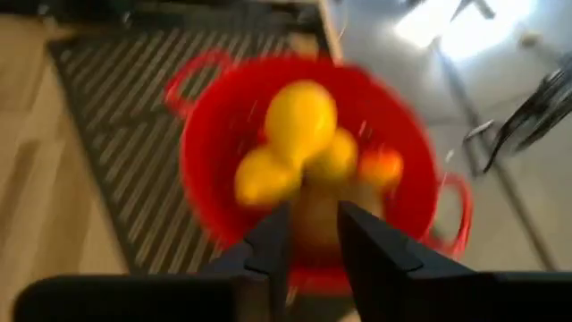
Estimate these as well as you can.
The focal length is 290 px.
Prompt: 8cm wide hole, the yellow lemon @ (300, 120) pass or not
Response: Yes

